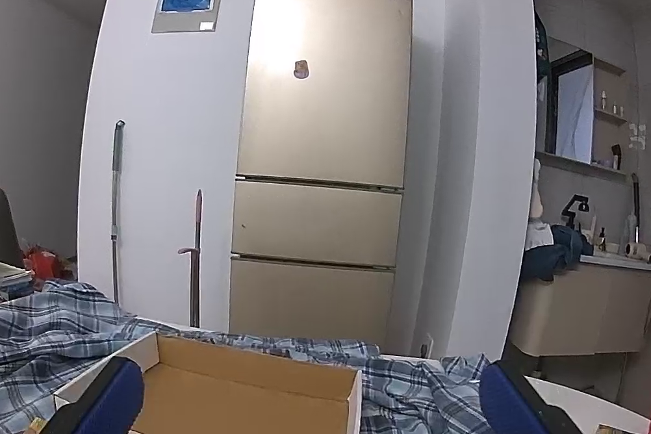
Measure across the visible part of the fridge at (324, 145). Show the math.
Real size: about 50.9 cm
Edge pixels: (239, 138), (404, 152)
Size in pixels = sqrt((404 - 239)^2 + (152 - 138)^2) = 166 px
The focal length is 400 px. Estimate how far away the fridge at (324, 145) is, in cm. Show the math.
Distance from the camera = focal length * real size / size in pixels = 400 * 50.9 / 166 = 122.7 cm
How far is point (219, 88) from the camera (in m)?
1.652
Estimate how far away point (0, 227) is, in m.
0.912
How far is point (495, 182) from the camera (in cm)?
126.1
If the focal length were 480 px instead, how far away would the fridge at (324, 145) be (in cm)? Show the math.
Distance from the camera = focal length * real size / size in pixels = 480 * 50.9 / 166 = 147.2 cm
